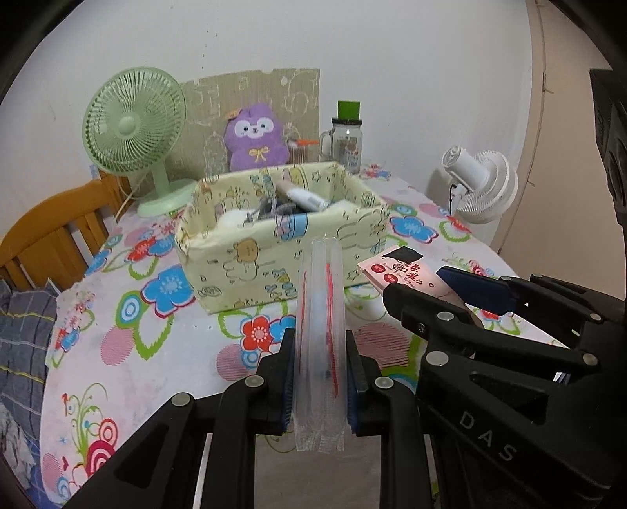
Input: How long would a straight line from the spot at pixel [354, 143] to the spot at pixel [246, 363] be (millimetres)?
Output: around 512 mm
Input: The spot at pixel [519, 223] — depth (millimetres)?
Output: around 904 mm
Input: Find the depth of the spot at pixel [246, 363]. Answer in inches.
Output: around 7.9 in
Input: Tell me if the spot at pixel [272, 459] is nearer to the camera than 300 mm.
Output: yep
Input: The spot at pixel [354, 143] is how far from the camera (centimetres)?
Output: around 50.1 cm
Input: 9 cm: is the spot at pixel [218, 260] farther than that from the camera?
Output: yep
